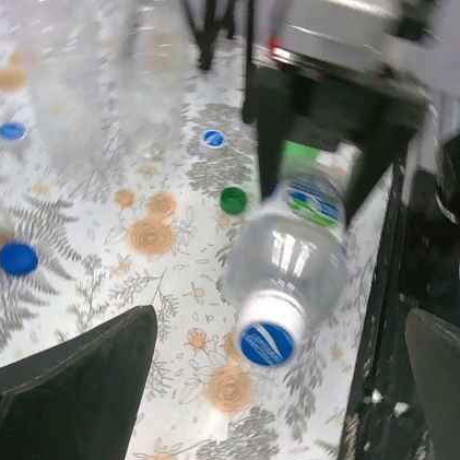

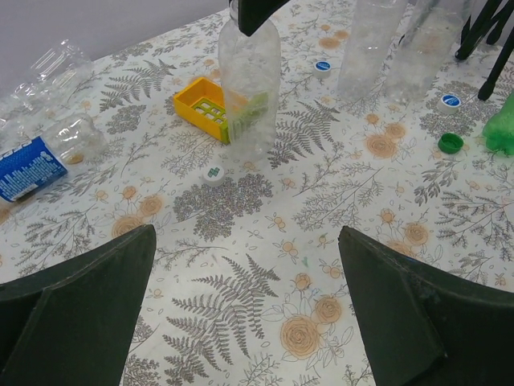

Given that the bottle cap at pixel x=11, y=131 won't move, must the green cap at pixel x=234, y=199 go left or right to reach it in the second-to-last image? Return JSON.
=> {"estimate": "left"}
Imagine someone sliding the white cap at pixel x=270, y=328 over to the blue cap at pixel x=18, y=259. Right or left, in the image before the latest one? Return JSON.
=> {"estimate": "left"}
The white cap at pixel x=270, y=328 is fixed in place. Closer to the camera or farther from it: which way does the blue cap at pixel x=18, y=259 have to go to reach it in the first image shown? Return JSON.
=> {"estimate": "closer"}
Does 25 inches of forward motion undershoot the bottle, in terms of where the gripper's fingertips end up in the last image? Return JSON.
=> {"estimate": false}
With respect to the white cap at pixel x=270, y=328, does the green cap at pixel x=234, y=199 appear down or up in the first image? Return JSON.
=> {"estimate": "up"}
